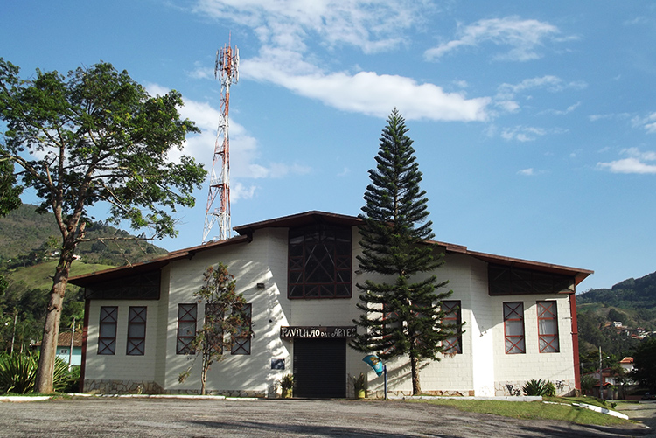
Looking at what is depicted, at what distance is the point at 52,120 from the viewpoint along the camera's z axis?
16.8m

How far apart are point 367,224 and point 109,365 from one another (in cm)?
1091

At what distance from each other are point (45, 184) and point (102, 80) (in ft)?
11.8

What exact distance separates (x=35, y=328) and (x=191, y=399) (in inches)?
2020

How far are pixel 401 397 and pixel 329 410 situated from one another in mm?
6275

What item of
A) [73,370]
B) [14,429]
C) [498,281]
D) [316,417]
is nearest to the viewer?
[14,429]

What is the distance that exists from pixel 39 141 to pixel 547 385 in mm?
17932

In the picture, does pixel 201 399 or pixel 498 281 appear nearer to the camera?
pixel 201 399

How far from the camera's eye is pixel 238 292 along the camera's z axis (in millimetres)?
20281

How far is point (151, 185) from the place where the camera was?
1867 cm

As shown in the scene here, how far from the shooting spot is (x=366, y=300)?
18656 millimetres

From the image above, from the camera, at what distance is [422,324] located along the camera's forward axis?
59.2 ft

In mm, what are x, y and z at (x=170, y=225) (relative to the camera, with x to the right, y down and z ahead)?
(-5006, 222, 18500)

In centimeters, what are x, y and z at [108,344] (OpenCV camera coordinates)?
(-821, 470, 2177)

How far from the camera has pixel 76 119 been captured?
17266mm

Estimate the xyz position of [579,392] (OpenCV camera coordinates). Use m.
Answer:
(8.57, 5.90, 19.89)

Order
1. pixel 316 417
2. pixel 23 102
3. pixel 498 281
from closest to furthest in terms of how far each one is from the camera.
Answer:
pixel 316 417 → pixel 23 102 → pixel 498 281

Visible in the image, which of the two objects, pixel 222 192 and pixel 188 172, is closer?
pixel 188 172

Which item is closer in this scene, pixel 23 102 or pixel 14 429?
pixel 14 429

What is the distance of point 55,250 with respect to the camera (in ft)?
55.5

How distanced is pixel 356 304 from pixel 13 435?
514 inches

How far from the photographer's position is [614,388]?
3419 cm

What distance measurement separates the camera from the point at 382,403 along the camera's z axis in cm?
1543
